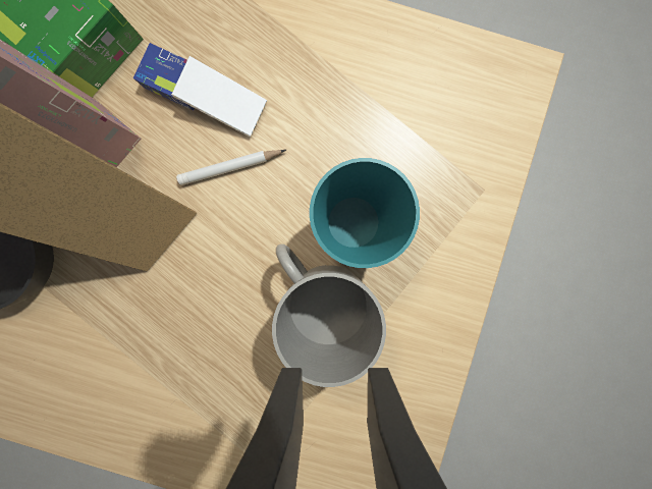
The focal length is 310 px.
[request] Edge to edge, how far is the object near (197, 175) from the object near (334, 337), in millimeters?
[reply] approximately 101 millimetres
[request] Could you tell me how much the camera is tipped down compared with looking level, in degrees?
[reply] approximately 90 deg
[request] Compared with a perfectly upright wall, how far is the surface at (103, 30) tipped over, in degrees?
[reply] approximately 0 deg
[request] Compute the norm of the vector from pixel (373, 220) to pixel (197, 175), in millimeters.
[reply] approximately 196 millimetres
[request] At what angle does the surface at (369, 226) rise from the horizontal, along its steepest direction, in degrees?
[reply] approximately 0 deg
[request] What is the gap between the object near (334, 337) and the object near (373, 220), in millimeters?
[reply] approximately 8 millimetres
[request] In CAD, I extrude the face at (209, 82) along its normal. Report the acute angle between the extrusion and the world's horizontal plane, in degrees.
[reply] approximately 74 deg
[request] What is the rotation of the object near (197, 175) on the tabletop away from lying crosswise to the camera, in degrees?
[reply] approximately 16 deg
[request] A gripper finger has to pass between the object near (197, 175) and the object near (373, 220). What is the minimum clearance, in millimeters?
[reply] approximately 76 millimetres
